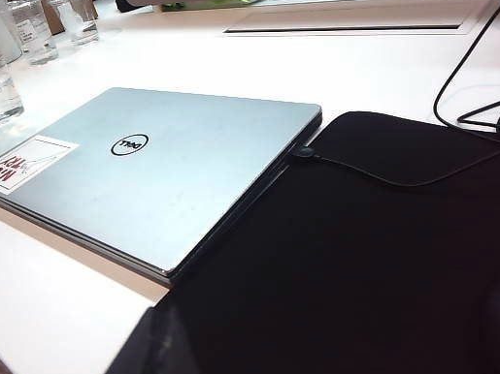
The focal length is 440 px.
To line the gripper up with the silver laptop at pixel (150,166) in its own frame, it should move 0.046 m left and 0.138 m down.
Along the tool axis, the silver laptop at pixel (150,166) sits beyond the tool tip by 0.274 m.
